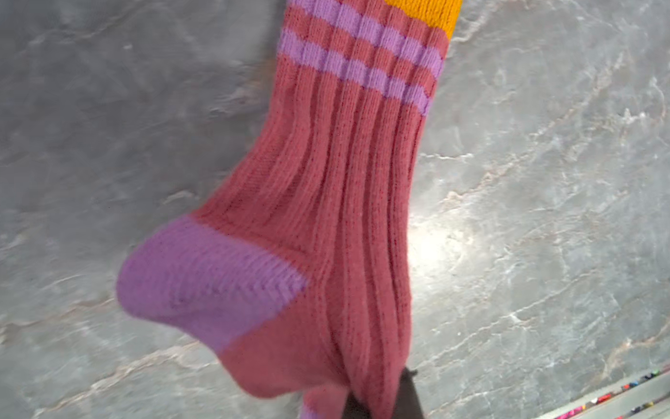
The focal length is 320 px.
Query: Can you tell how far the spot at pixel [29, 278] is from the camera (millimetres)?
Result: 149 mm
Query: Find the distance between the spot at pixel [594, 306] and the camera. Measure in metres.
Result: 0.211 m
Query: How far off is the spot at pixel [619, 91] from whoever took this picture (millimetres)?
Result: 175 mm
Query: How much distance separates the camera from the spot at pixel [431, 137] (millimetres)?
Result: 162 mm
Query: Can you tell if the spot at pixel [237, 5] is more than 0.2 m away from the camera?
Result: nope
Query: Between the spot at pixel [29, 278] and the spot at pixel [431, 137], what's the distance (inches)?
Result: 7.3 in
